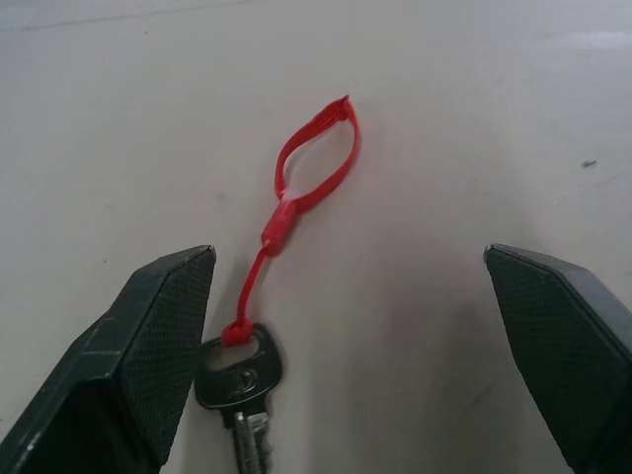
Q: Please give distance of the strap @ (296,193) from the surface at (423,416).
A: 3.0 inches
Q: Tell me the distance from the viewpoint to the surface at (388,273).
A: 4.4 inches
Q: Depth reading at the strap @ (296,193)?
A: 5.1 inches
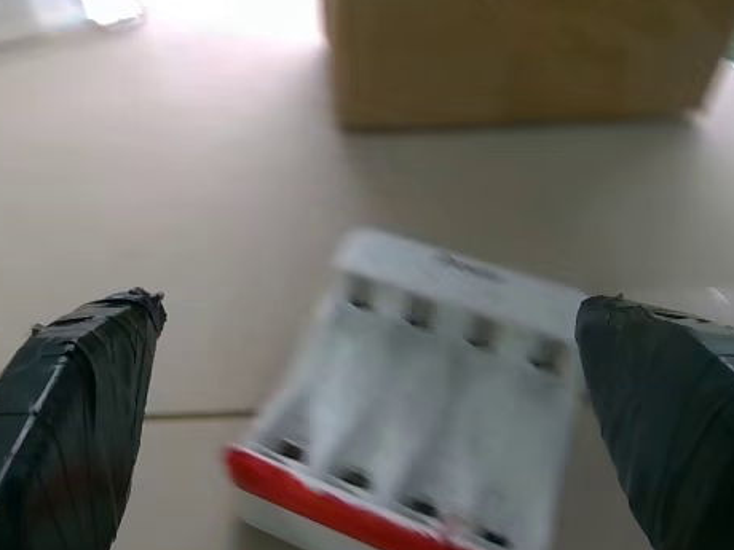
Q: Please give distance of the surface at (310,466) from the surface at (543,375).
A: 2.4 inches
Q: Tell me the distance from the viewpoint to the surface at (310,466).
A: 5.0 inches
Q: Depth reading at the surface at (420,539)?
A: 4.7 inches
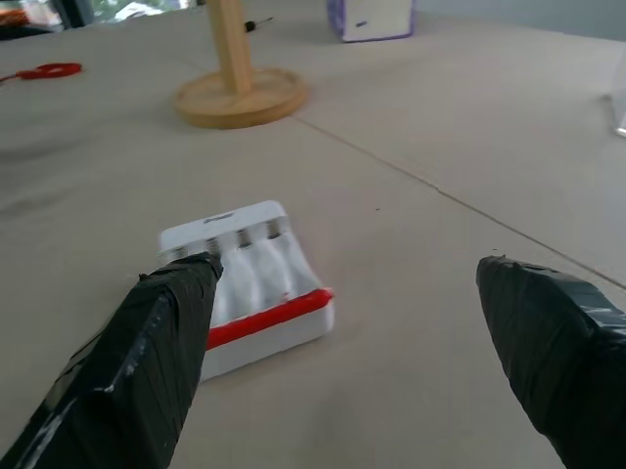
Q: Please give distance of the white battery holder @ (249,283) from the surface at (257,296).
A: 0.3 inches
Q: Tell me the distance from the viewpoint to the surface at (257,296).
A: 6.2 inches
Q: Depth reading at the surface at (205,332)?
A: 3.5 inches
